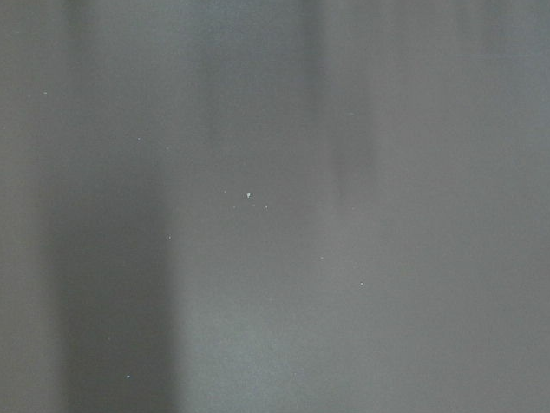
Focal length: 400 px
Question: What's the range from the camera to the surface at [42, 253]?
1) 23.0 cm
2) 32.4 cm
3) 11.6 cm
4) 16.4 cm
Answer: 2) 32.4 cm

Question: Estimate depth: the surface at [65, 388].
1) 32.7 cm
2) 60.9 cm
3) 9.4 cm
4) 17.6 cm
Answer: 1) 32.7 cm

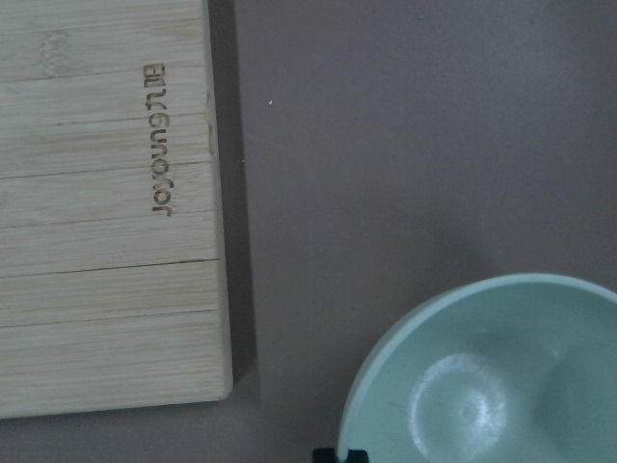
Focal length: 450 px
Question: What's the range from the camera to the surface at [174, 64]?
1) 12.0 cm
2) 20.4 cm
Answer: 2) 20.4 cm

Question: Estimate depth: the surface at [291, 67].
1) 15.7 cm
2) 11.2 cm
3) 22.2 cm
Answer: 3) 22.2 cm

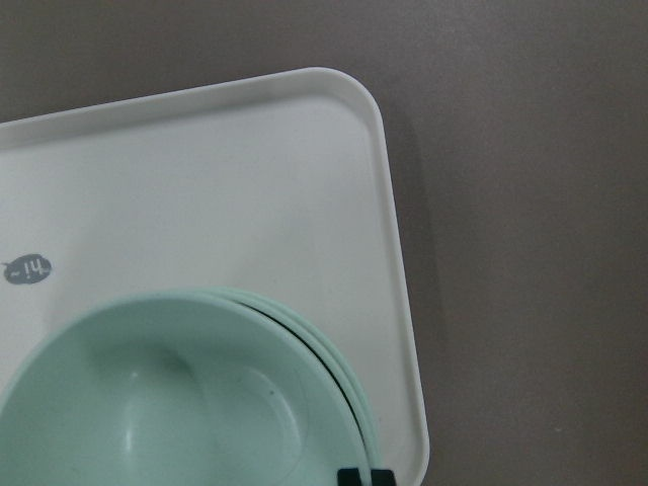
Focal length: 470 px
Question: What's the range from the camera to the surface at [17, 311]?
1) 25.7 cm
2) 92.9 cm
3) 48.8 cm
Answer: 1) 25.7 cm

Question: Estimate depth: the surface at [586, 54].
1) 89.4 cm
2) 45.6 cm
3) 23.3 cm
Answer: 3) 23.3 cm

